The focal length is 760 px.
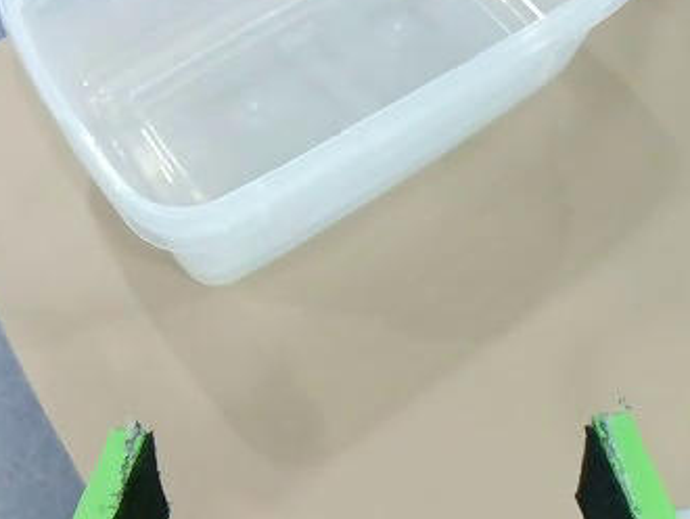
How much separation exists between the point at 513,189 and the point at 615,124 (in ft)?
0.306

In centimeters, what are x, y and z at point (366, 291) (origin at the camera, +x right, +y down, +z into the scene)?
(1.2, 1.8, 42.2)

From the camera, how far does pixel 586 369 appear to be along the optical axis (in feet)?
1.337

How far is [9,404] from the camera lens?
1275mm

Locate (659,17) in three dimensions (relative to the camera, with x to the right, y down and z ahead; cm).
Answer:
(23.8, -18.3, 52.2)

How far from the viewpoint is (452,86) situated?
1.135 ft

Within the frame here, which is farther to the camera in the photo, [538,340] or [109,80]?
[109,80]

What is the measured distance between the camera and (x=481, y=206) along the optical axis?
44.7 cm

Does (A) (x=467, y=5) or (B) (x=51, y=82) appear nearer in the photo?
(B) (x=51, y=82)

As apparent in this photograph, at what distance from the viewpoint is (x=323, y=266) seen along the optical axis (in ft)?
1.401

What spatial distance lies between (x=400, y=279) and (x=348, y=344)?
4.9cm

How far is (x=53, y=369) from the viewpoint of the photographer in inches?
15.58

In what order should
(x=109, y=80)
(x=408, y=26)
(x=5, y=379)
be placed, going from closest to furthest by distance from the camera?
(x=109, y=80) < (x=408, y=26) < (x=5, y=379)

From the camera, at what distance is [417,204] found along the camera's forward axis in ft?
1.465

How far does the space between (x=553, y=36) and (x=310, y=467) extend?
0.830 feet

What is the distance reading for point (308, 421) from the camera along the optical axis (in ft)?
1.283

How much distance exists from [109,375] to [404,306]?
16.6 centimetres

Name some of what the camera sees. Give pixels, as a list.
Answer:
- clear plastic bin (329, 17)
